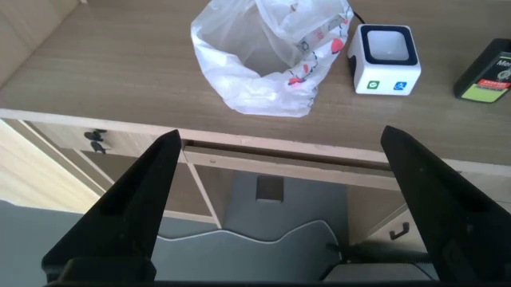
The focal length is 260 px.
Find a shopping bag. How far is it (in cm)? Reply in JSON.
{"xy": [267, 56], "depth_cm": 50.6}
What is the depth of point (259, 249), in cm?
100.2
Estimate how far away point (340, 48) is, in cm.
44.6
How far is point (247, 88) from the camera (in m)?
0.384
